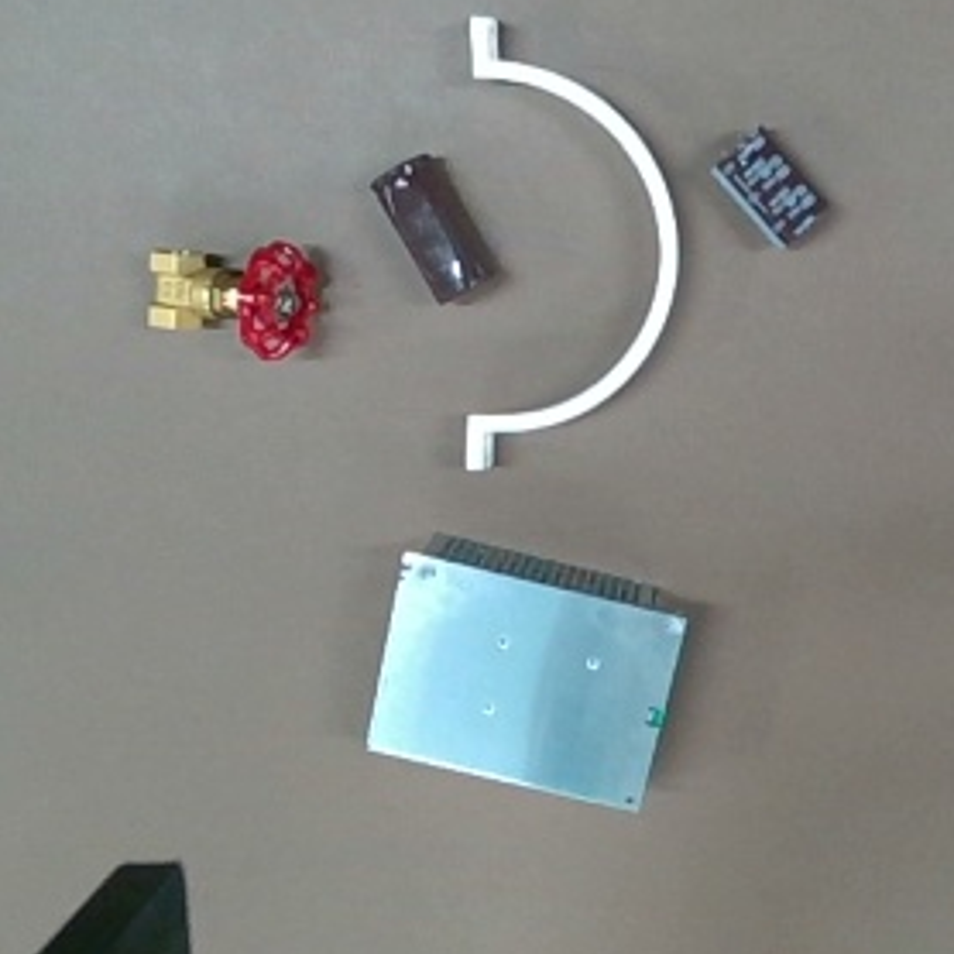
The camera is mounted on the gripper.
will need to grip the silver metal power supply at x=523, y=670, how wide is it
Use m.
0.129 metres
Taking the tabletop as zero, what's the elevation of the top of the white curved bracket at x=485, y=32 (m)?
0.023 metres
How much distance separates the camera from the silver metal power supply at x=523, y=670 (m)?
0.603 metres
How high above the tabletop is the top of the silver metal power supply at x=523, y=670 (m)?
0.038 metres
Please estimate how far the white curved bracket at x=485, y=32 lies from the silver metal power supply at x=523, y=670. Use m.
0.281 metres
